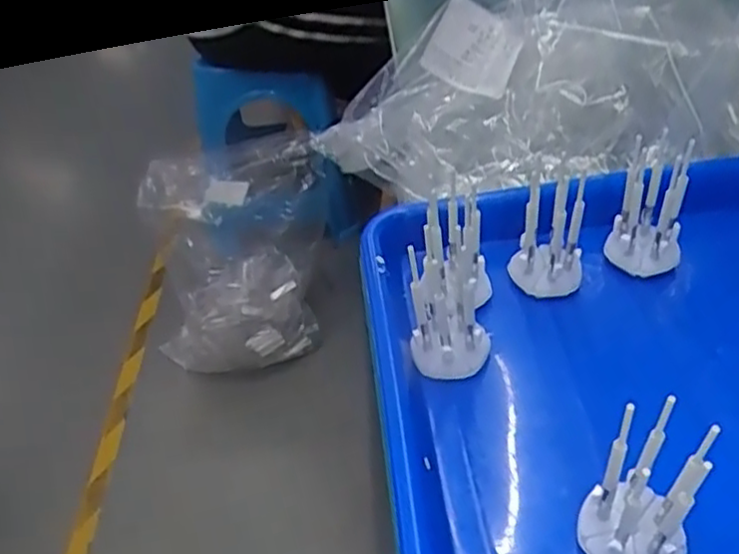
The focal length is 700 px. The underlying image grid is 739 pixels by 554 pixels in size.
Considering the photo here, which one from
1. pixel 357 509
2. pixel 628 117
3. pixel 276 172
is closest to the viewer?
pixel 628 117

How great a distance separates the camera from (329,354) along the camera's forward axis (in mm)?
1437

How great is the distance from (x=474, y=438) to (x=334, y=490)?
855 mm

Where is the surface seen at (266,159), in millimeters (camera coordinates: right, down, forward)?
(-194, -222, 1327)

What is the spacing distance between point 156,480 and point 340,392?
0.37 metres

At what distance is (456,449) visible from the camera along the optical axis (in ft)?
1.05

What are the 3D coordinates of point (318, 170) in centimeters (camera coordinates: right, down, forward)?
(-9.3, -19.5, 128.6)

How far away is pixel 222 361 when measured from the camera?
4.592 ft

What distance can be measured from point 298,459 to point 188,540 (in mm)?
222

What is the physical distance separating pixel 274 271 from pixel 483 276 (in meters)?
0.97

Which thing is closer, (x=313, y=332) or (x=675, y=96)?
(x=675, y=96)

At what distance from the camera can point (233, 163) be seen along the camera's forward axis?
130.1 cm

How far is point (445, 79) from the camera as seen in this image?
0.45 metres

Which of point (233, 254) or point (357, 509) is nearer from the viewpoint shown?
point (357, 509)

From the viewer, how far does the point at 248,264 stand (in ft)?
4.54

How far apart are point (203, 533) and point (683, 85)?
1.03 metres

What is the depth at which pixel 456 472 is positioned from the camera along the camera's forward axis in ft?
1.02

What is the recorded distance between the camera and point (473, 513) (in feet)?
0.97

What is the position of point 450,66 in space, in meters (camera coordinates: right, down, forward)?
(0.051, -0.134, 0.446)

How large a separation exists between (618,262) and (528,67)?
13.3cm

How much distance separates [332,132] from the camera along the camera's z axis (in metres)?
0.47

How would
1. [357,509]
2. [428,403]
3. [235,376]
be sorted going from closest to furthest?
[428,403] < [357,509] < [235,376]

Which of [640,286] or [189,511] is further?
[189,511]
